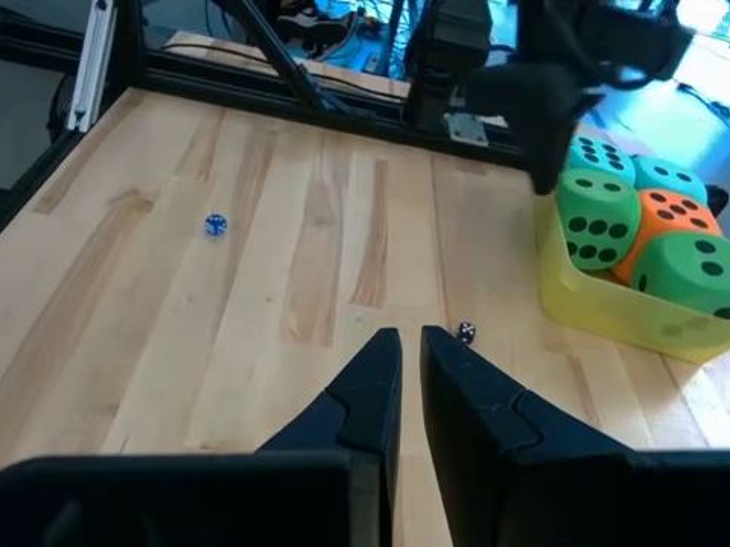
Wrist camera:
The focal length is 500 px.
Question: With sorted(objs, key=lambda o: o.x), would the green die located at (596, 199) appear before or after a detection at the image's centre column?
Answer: after

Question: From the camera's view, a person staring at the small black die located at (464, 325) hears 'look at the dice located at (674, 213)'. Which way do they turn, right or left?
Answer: right

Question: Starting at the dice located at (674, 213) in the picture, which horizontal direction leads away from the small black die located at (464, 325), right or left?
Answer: right

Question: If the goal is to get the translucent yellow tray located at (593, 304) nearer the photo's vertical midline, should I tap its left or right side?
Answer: right

